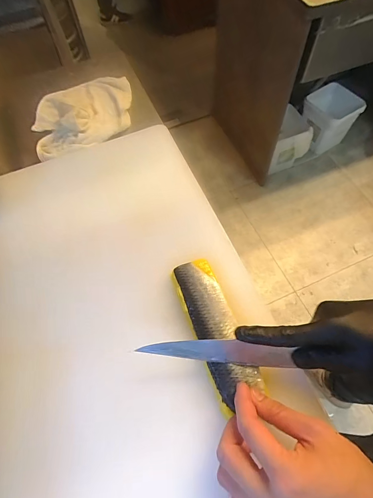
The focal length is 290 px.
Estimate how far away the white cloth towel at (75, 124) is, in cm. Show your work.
Opposite edges: (31, 129), (132, 96)
True span ≈ 18.8 cm
Apparent span = √((132 - 31)² + (129 - 96)²) = 106 px
Depth = focal length · true span / apparent span = 290 · 18.8 / 106 = 51.4 cm
